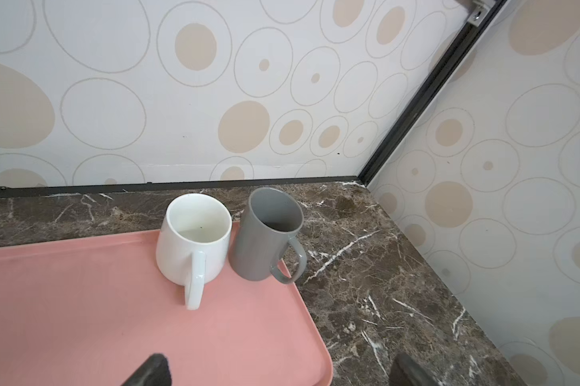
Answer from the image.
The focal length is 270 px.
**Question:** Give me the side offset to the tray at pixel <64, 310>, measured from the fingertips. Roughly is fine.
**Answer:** 23 centimeters left

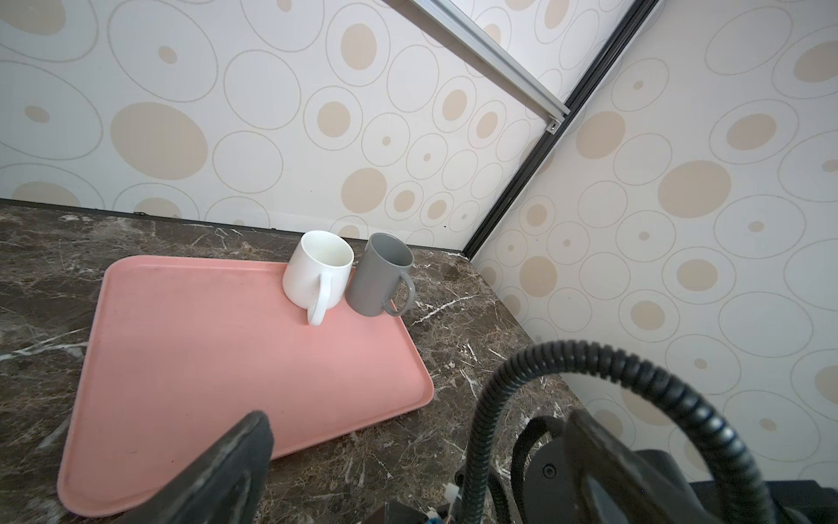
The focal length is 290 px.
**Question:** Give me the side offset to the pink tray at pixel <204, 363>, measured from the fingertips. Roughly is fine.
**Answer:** 23 centimeters left

